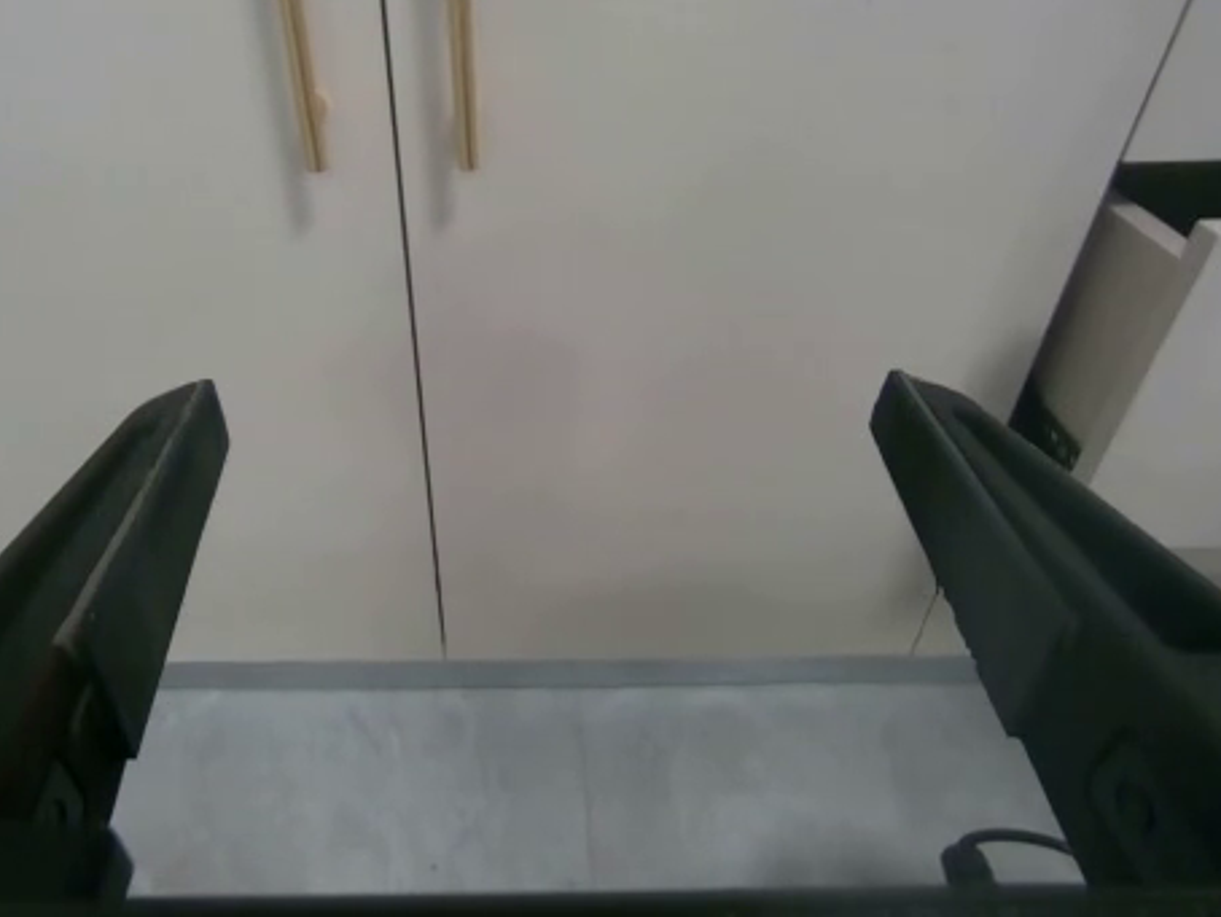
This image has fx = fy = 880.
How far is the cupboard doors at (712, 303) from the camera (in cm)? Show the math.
Actual size ~ 40.1 cm
Edge pixels: (418, 303), (1052, 303)
Apparent size = 1052 - 418 = 634 px
Depth = focal length * actual size / apparent size = 880 * 40.1 / 634 = 55.7 cm
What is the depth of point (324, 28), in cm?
44.2
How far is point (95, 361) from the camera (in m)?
0.565
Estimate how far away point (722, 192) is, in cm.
50.1
